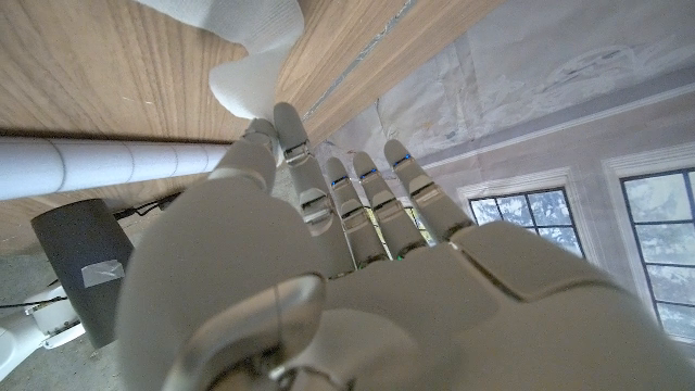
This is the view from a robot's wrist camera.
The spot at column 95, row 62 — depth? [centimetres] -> 13.9
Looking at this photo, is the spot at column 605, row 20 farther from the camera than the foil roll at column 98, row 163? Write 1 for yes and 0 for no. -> 1
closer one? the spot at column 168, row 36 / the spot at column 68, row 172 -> spot at column 168, row 36
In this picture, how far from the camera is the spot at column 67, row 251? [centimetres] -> 30.8
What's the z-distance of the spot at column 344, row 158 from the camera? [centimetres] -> 84.1
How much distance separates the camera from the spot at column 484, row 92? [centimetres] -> 45.0
